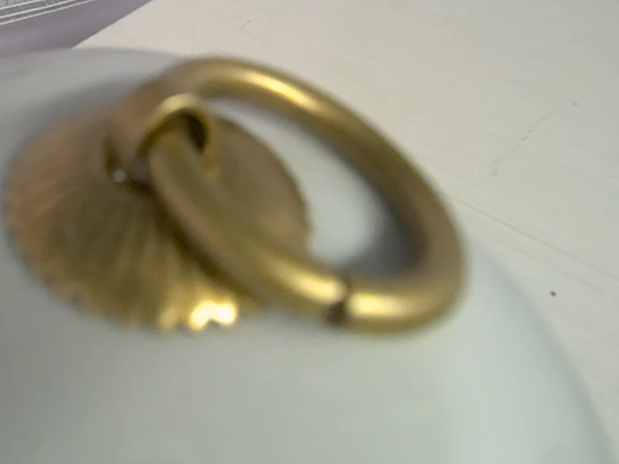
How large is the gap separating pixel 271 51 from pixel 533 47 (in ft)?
0.367

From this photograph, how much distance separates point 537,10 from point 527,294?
0.170m

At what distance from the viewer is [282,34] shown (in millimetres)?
240

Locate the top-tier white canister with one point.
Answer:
(80, 439)

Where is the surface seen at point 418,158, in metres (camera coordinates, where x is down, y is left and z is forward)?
(-0.023, -0.032, 0.210)

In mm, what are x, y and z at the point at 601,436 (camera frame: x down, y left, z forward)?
(38, -56, 158)

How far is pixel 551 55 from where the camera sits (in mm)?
278

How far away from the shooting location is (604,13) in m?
0.316

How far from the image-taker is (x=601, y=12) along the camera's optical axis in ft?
1.042

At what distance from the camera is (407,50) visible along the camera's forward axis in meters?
0.255

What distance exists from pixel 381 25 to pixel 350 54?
0.102ft

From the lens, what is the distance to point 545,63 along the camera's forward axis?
272 millimetres

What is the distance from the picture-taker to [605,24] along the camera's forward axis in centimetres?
30.8

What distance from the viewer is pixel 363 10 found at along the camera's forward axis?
0.270 m
